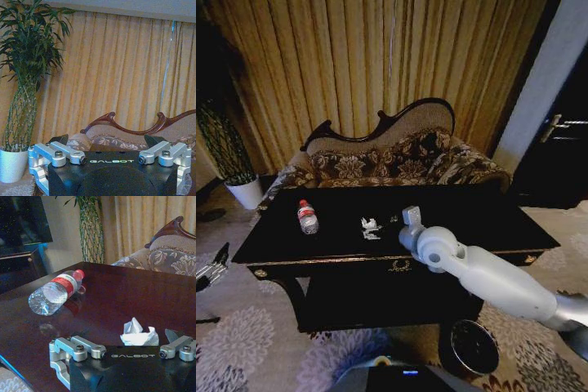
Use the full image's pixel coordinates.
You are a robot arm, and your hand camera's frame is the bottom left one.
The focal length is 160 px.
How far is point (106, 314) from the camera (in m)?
0.355
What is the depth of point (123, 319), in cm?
33.3
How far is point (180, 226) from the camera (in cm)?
150.7
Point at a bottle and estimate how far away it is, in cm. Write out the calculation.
Pixel: (56, 292)
Edges: (50, 280), (65, 302)
Size in the image = sqrt((65 - 50)^2 + (302 - 280)^2) = 27 px
Physical size: about 5.9 cm
Distance = focal length * physical size / size in the image = 160 * 5.9 / 27 = 35.0 cm
